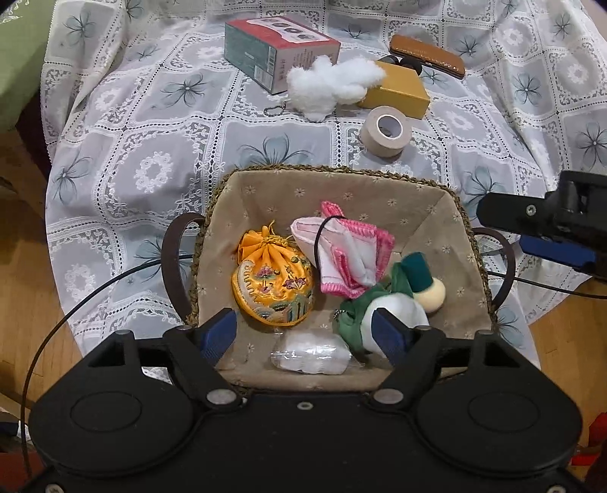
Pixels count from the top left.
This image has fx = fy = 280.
The red-topped box at [277, 49] sits 24.1 cm from the camera.
The brown case sits 39.4 cm from the camera.
The lined woven basket sits 24.1 cm from the camera.
The pink-and-white cloth sits 21.8 cm from the camera.
The yellow box at [398, 89] sits 27.7 cm from the camera.
The orange pouch sits 21.8 cm from the camera.
